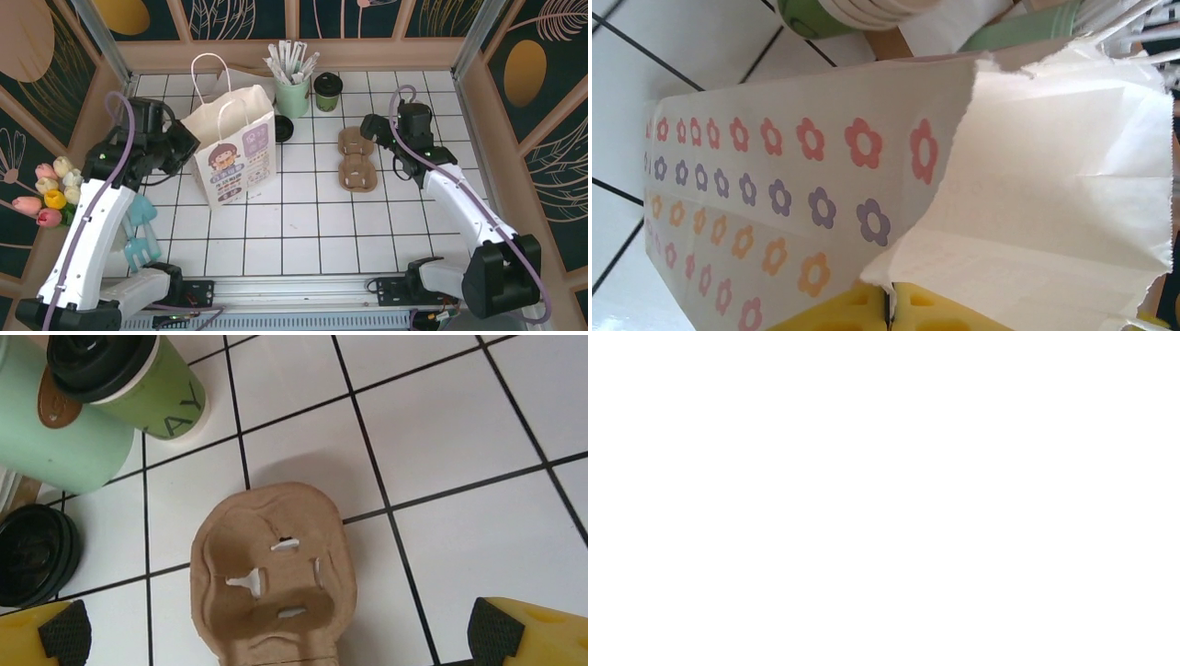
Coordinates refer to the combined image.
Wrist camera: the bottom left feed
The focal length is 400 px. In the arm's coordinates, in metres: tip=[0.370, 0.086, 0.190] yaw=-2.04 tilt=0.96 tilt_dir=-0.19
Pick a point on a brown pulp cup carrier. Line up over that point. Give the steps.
Brown pulp cup carrier: pixel (269, 581)
Spot straight below the gripper: (384, 645)
Gap right in the picture: about -0.075 m
Gap up in the picture: about 0.045 m
Picture right, in the arm's axes = (cos(yaw), sin(yaw)) = (cos(-2.04), sin(-2.04)) = (-0.452, -0.892)
Picture up, in the arm's axes = (-sin(yaw), cos(yaw)) = (0.892, -0.452)
Move = gap right * picture right + gap up * picture up = -0.075 * (-0.452, -0.892) + 0.045 * (0.892, -0.452) = (0.074, 0.047) m
New position = tip + move = (0.370, 0.086) + (0.074, 0.047) = (0.444, 0.133) m
Distance to move = sqrt(0.074^2 + 0.047^2) = 0.088 m
Lined up to begin with (within 0.02 m)? 0.088 >= 0.02, so no
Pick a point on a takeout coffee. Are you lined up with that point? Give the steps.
Takeout coffee: pixel (141, 383)
Spot straight below the gripper: (384, 645)
Gap right in the picture: about -0.129 m
Gap up in the picture: about 0.168 m
Picture right, in the arm's axes = (cos(yaw), sin(yaw)) = (cos(-2.04), sin(-2.04)) = (-0.452, -0.892)
Picture up, in the arm's axes = (-sin(yaw), cos(yaw)) = (0.892, -0.452)
Move = gap right * picture right + gap up * picture up = -0.129 * (-0.452, -0.892) + 0.168 * (0.892, -0.452) = (0.208, 0.039) m
New position = tip + move = (0.370, 0.086) + (0.208, 0.039) = (0.578, 0.125) m
Distance to move = sqrt(0.208^2 + 0.039^2) = 0.212 m
Lined up (within 0.02 m)? 0.212 >= 0.02, so no
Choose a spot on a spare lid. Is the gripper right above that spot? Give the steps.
Spare lid: pixel (27, 553)
Spot straight below the gripper: (384, 645)
Gap right in the picture: about -0.293 m
Gap up in the picture: about 0.080 m
Picture right, in the arm's axes = (cos(yaw), sin(yaw)) = (cos(-2.04), sin(-2.04)) = (-0.452, -0.892)
Picture up, in the arm's axes = (-sin(yaw), cos(yaw)) = (0.892, -0.452)
Move = gap right * picture right + gap up * picture up = -0.293 * (-0.452, -0.892) + 0.080 * (0.892, -0.452) = (0.204, 0.225) m
New position = tip + move = (0.370, 0.086) + (0.204, 0.225) = (0.574, 0.311) m
Distance to move = sqrt(0.204^2 + 0.225^2) = 0.304 m
Lined up (within 0.02 m)? 0.304 >= 0.02, so no
